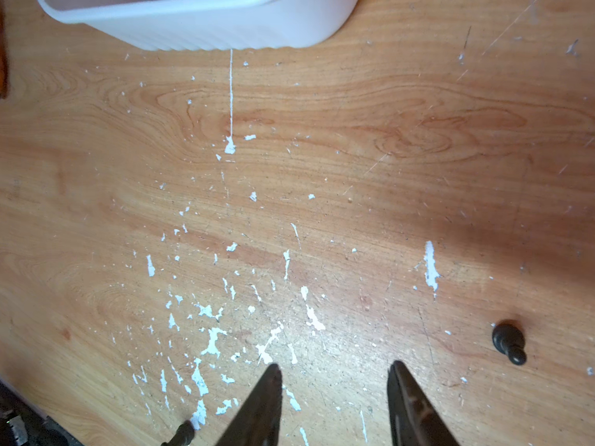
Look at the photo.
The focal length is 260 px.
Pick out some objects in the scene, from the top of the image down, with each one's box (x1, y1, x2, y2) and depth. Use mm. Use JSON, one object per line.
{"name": "white plastic container", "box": [38, 0, 357, 50], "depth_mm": 168}
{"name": "black chess pawn", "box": [492, 323, 526, 365], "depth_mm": 140}

